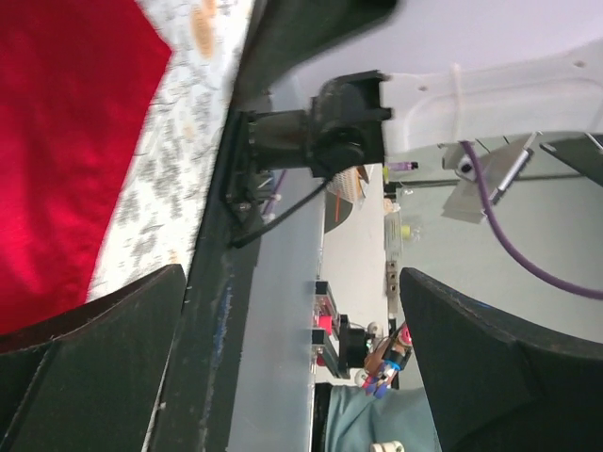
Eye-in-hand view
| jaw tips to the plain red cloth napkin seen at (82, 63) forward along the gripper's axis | 0.09 m. |
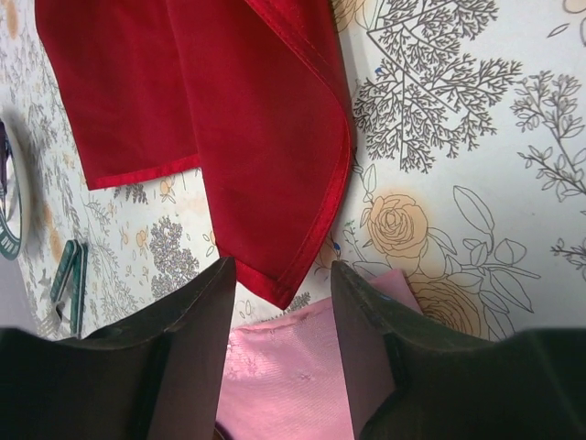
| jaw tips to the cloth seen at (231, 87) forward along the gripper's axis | 0.07 m. |
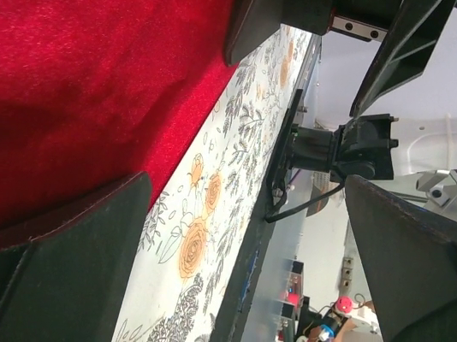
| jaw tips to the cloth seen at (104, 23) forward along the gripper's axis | 0.03 m. |
